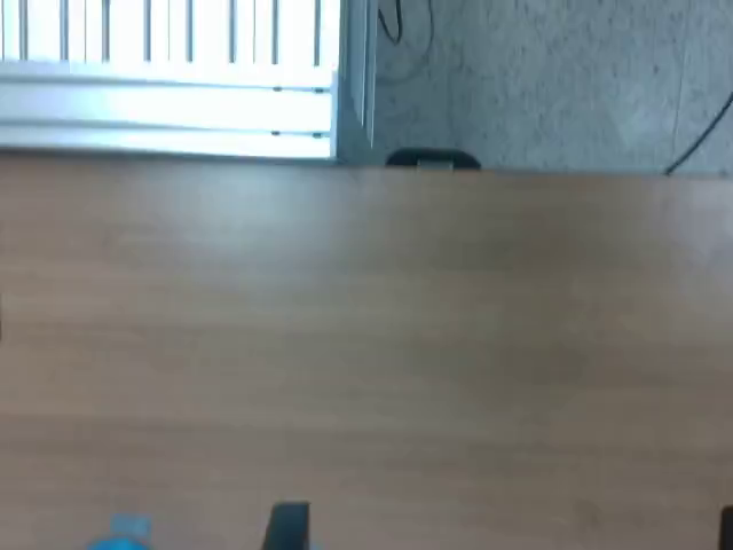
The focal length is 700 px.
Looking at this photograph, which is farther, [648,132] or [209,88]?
[648,132]

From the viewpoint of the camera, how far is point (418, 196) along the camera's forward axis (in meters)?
0.557

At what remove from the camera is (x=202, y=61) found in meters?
0.506

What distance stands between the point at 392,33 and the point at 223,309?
852mm

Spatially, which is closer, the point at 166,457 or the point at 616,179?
the point at 616,179

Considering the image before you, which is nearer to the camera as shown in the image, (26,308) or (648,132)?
(26,308)

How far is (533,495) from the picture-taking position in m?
0.573

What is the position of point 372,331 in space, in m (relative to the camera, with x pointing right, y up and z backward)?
(0.006, -0.044, -0.567)

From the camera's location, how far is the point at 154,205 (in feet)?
1.861

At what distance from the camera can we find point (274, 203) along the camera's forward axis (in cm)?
56.2

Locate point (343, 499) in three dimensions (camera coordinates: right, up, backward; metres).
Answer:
(-0.018, -0.183, -0.580)

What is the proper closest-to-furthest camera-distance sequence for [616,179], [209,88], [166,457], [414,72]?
1. [209,88]
2. [616,179]
3. [166,457]
4. [414,72]

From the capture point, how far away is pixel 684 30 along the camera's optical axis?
1250 millimetres

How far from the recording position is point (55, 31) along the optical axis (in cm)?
50.7

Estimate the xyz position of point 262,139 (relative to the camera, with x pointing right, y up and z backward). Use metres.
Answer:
(-0.073, 0.099, -0.502)

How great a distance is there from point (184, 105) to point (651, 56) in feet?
3.360

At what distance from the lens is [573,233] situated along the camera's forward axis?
553 millimetres

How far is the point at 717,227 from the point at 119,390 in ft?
1.620

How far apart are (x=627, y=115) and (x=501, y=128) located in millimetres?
224

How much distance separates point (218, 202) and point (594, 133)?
0.908m

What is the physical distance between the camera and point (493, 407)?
1.863 ft

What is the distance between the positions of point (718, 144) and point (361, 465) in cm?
101.9

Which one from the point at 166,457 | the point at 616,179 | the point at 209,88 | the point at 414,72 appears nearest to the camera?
the point at 209,88
